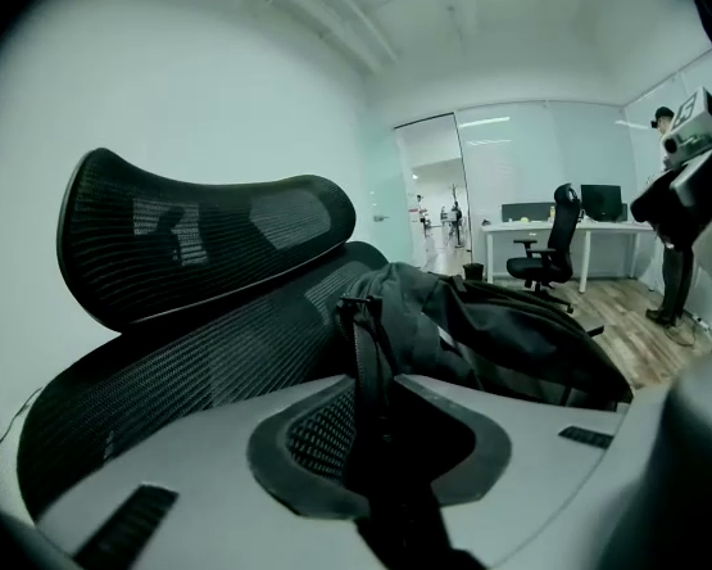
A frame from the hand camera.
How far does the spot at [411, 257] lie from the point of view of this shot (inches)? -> approximately 126.3 in
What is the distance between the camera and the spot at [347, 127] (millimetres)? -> approximately 2001 mm
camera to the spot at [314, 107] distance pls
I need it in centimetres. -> approximately 153.9 cm
